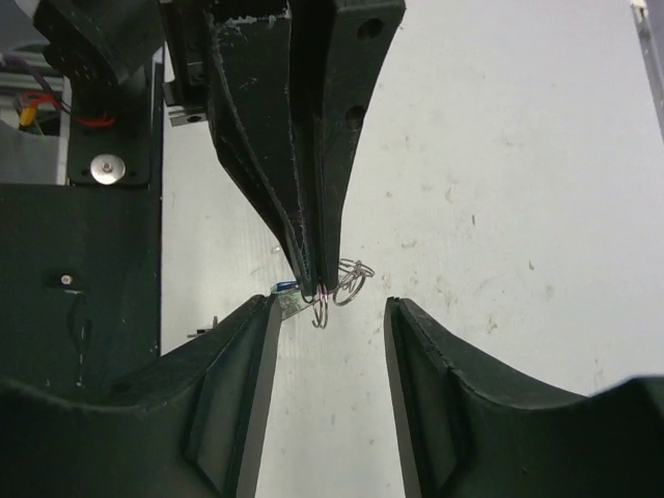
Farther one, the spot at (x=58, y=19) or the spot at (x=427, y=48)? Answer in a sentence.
The spot at (x=427, y=48) is further.

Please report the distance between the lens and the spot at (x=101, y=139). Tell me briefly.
Somewhere near 0.424 m.

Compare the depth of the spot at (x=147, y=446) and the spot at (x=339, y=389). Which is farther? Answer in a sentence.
The spot at (x=339, y=389) is deeper.

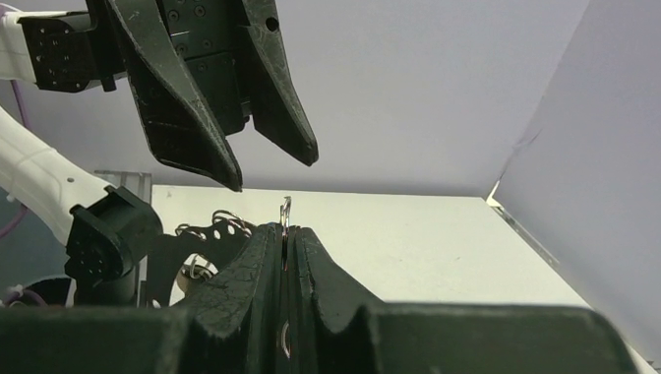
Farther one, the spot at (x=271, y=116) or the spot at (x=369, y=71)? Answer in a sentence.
The spot at (x=369, y=71) is further.

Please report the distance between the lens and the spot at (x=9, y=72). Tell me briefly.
Somewhere near 0.340 m.

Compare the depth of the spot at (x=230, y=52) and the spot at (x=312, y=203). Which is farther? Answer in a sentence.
The spot at (x=312, y=203) is deeper.

